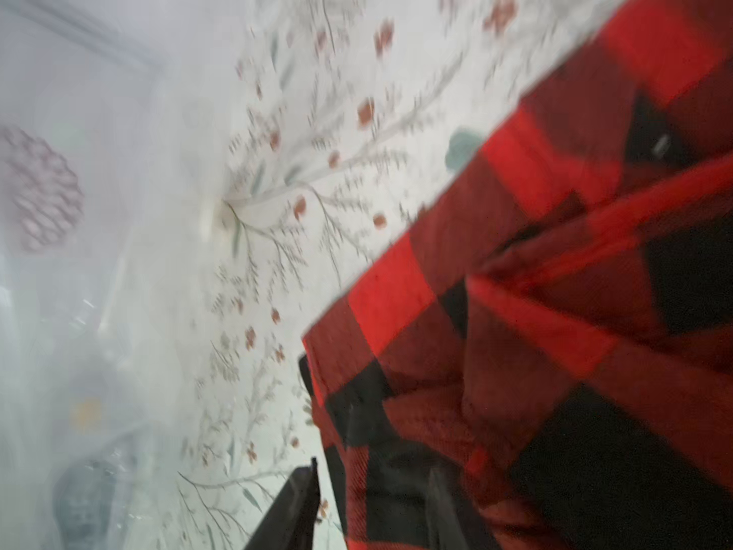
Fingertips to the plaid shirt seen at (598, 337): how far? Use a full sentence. The distance from the fingertips to the plaid shirt is 2.8 inches.
